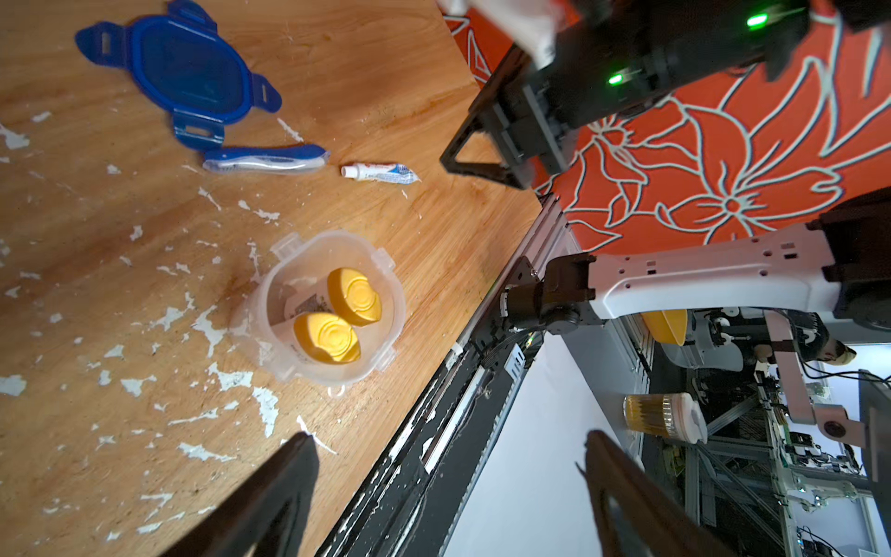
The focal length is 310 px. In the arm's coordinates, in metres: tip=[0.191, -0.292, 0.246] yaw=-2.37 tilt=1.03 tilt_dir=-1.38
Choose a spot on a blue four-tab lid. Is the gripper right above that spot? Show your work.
Blue four-tab lid: at (190, 72)
Going straight down, the gripper lands at: (263, 407)
Error right in the picture ≈ -0.101 m
Error up in the picture ≈ 0.249 m
Picture right, in the arm's axes = (cos(yaw), sin(yaw)) = (cos(-2.37), sin(-2.37)) = (-0.717, -0.697)
Picture up, in the arm's axes = (-sin(yaw), cos(yaw)) = (0.697, -0.717)
Move = error right · picture right + error up · picture up = -0.101 · (-0.717, -0.697) + 0.249 · (0.697, -0.717) = (0.246, -0.108) m
Goal = tip + move = (0.191, -0.292) + (0.246, -0.108) = (0.437, -0.400) m
Distance to move = √(0.246² + (-0.108)²) = 0.269 m
Lined up (within 0.02 m)? 0.269 ≥ 0.02, so no
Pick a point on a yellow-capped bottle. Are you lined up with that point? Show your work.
Yellow-capped bottle: at (320, 337)
Going straight down, the gripper lands at: (263, 407)
Error right in the picture ≈ -0.005 m, after correcting for the viewing angle (in raw pixels, the point is right of the landing spot)
Error up in the picture ≈ 0.041 m
Picture right, in the arm's axes = (cos(yaw), sin(yaw)) = (cos(-2.37), sin(-2.37)) = (-0.717, -0.697)
Picture up, in the arm's axes = (-sin(yaw), cos(yaw)) = (0.697, -0.717)
Move = error right · picture right + error up · picture up = -0.005 · (-0.717, -0.697) + 0.041 · (0.697, -0.717) = (0.032, -0.026) m
Goal = tip + move = (0.191, -0.292) + (0.032, -0.026) = (0.223, -0.318) m
Distance to move = √(0.032² + (-0.026)²) = 0.041 m
Lined up (within 0.02 m)? 0.041 ≥ 0.02, so no
